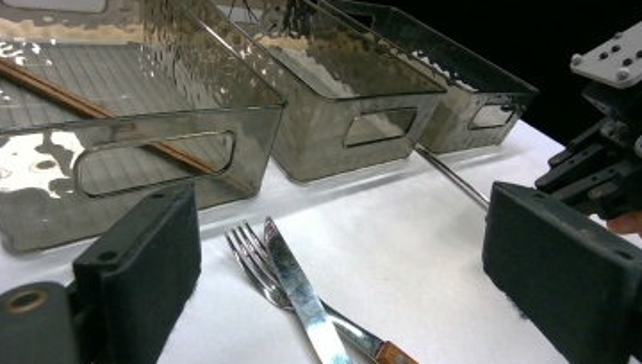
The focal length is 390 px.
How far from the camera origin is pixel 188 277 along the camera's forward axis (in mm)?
85

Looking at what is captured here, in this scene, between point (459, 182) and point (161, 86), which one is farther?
point (459, 182)

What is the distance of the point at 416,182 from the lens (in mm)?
362

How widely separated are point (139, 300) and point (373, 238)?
0.231 m

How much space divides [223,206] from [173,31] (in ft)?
0.598

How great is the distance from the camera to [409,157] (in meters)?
0.397

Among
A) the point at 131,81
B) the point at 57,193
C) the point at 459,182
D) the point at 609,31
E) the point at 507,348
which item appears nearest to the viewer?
the point at 57,193

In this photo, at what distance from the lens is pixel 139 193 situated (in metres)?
0.209

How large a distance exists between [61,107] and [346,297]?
25.3cm

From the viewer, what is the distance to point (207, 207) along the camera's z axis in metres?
0.253

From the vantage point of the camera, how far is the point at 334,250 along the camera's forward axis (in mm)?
261

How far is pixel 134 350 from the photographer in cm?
6.3

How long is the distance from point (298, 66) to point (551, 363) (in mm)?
406

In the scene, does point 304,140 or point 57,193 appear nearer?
point 57,193

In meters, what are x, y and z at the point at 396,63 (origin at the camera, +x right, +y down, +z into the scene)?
(0.077, -0.120, 0.391)

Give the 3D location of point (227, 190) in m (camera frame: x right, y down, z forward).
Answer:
(-0.061, 0.005, 0.252)

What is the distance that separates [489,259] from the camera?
0.325 ft

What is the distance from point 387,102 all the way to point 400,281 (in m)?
0.134

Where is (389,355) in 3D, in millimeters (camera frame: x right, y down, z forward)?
(35, 88, 197)

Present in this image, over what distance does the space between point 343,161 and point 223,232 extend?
0.397ft

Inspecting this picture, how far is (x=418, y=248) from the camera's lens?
0.948 ft

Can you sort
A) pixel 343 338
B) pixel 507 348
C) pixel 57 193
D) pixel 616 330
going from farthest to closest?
1. pixel 507 348
2. pixel 343 338
3. pixel 57 193
4. pixel 616 330

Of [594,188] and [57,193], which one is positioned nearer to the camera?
[57,193]
